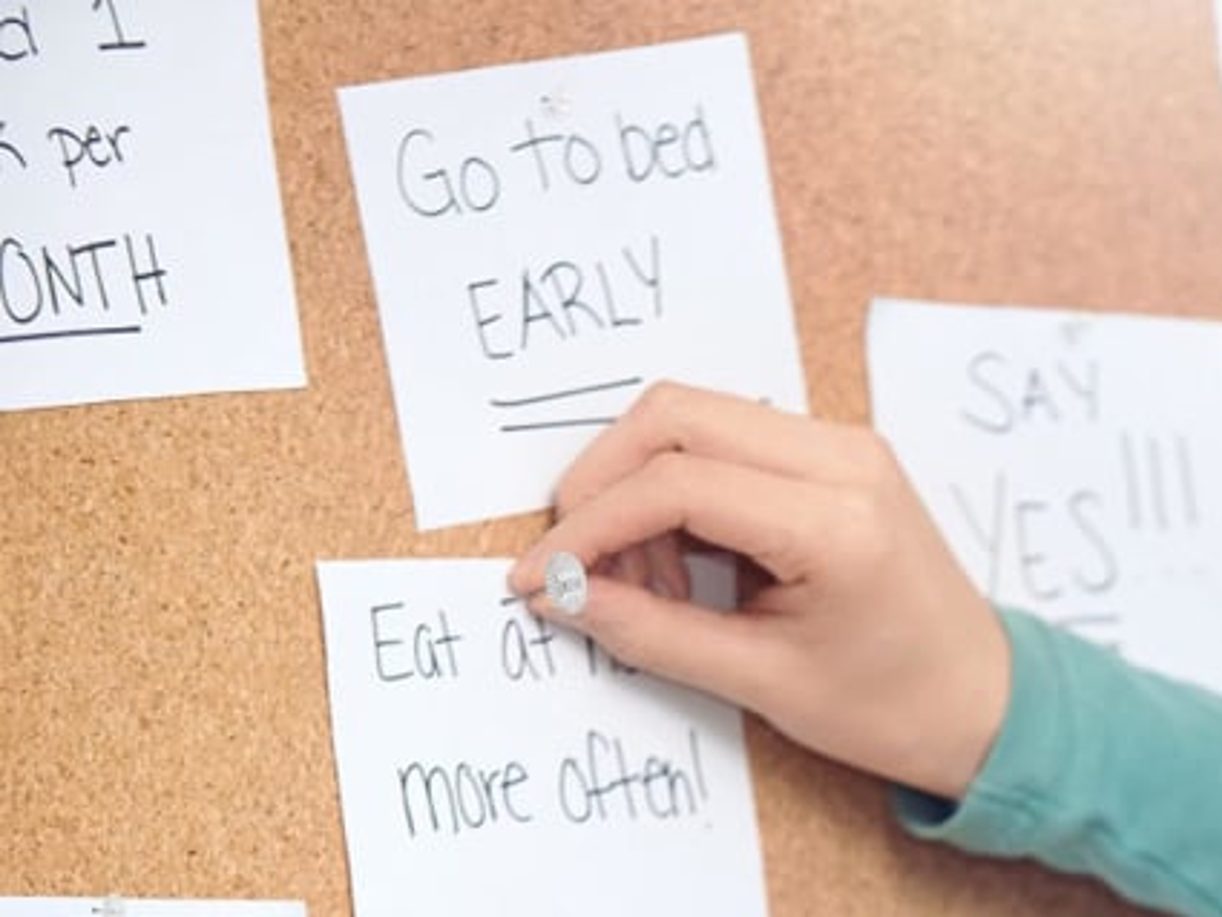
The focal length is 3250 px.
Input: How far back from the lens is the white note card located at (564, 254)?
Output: roughly 77.4 cm
